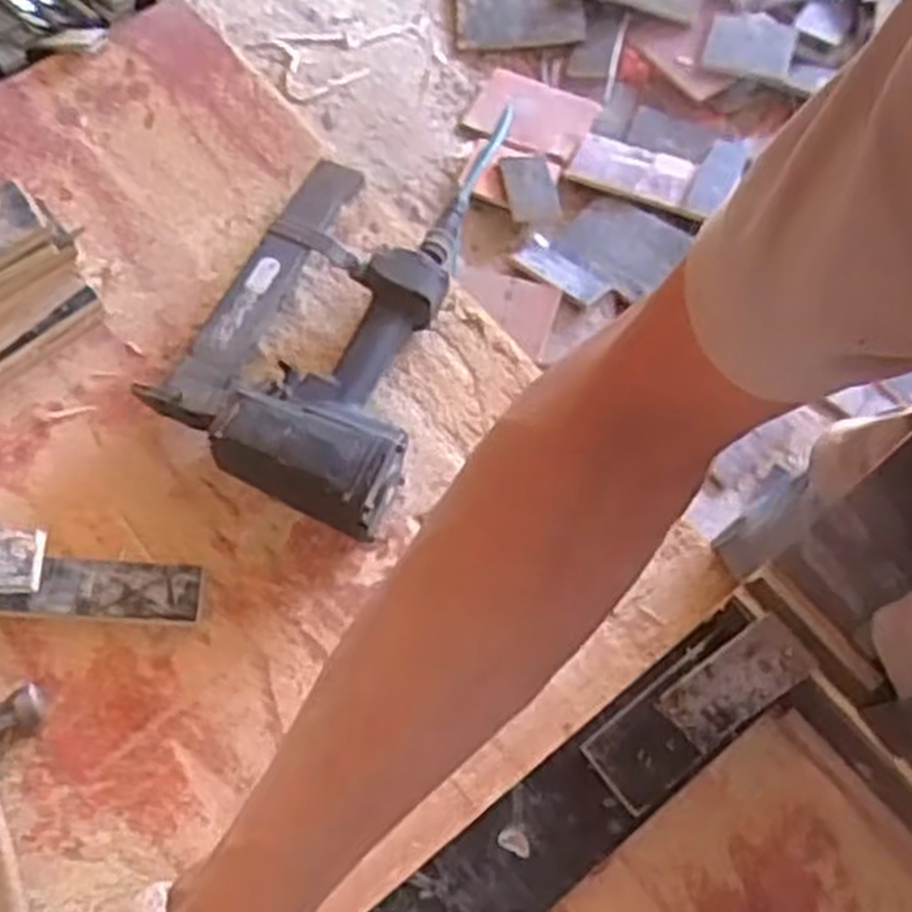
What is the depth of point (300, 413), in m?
0.850
